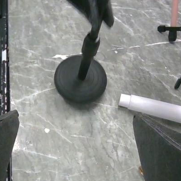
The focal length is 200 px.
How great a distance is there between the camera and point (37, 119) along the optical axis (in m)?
0.401

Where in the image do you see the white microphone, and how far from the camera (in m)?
(176, 115), 0.389 m

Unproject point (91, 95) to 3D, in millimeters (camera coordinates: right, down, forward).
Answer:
(2, 9, 389)

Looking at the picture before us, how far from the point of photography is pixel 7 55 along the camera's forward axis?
0.460 m

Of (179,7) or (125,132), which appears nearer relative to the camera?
(125,132)

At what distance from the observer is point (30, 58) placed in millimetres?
459

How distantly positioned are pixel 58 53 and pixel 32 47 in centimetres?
6.5

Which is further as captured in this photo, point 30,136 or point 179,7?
point 179,7

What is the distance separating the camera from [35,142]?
1.253 ft

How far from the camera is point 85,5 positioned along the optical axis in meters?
0.233

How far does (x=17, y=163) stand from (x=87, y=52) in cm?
24.8

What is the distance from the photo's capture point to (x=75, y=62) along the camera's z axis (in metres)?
0.402

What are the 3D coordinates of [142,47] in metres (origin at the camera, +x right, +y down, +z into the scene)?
(0.128, -0.106, 0.490)

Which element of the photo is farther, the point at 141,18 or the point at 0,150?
the point at 141,18

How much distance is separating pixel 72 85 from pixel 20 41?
19.7cm

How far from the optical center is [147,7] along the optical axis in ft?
1.789

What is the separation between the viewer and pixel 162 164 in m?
0.095

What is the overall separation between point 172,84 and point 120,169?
222mm
